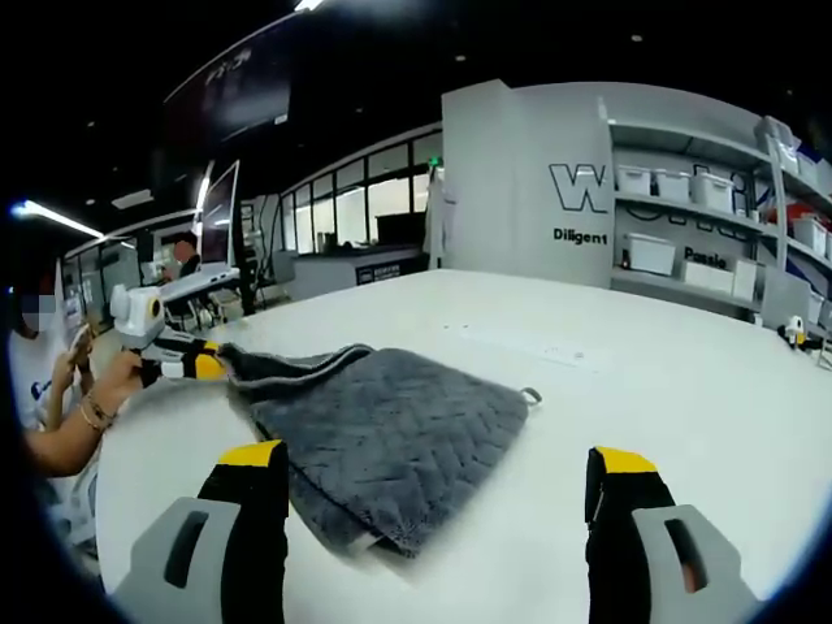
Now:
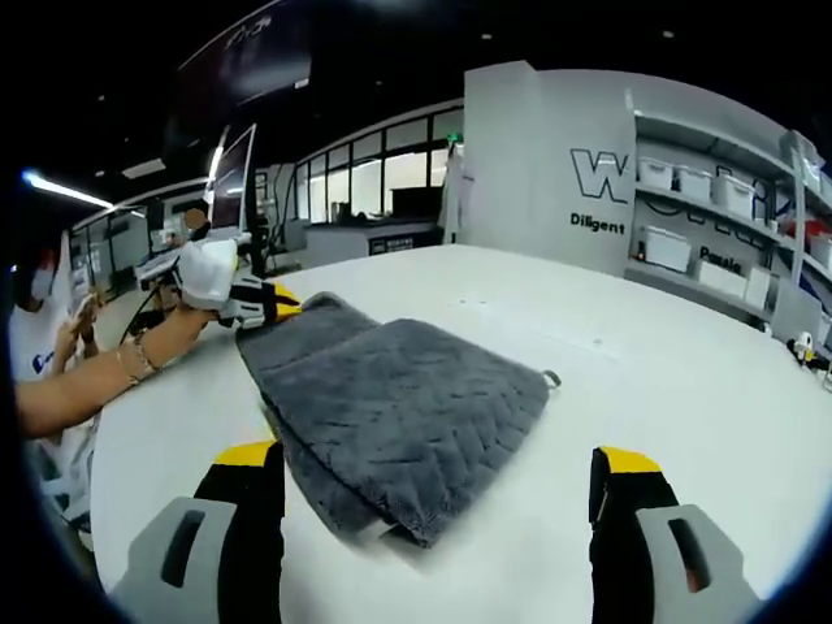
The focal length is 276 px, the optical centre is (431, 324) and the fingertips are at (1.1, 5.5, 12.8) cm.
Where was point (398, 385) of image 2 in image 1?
[382, 411]
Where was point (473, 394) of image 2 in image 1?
[452, 415]
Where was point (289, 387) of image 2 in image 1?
[281, 417]
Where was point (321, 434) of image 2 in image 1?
[312, 458]
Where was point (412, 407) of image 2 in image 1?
[395, 430]
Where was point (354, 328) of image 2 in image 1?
[341, 359]
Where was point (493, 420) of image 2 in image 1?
[470, 439]
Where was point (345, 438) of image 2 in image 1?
[333, 461]
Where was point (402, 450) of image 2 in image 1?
[386, 470]
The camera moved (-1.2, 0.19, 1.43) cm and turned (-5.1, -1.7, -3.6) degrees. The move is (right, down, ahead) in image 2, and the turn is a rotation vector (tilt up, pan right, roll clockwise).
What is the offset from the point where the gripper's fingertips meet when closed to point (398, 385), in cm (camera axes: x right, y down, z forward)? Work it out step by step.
Match in image 1: (382, 411)
Lens distortion: too large to triangulate
Depth by eye ≈ 19.3 cm
Right of the camera ≈ -2.4 cm
Down from the camera ≈ 4.4 cm
From the fingertips = (right, down, depth) - fingertips = (-2.4, 4.4, 19.3) - (1.1, 5.5, 12.8) = (-3.5, -1.1, 6.5) cm
Between the fingers? no
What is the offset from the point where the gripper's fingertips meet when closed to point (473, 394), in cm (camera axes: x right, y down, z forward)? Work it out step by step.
Match in image 1: (452, 415)
Lens distortion: too large to triangulate
Depth by eye ≈ 18.7 cm
Right of the camera ≈ 2.9 cm
Down from the camera ≈ 4.9 cm
From the fingertips = (right, down, depth) - fingertips = (2.9, 4.9, 18.7) - (1.1, 5.5, 12.8) = (1.8, -0.6, 5.9) cm
Between the fingers? no
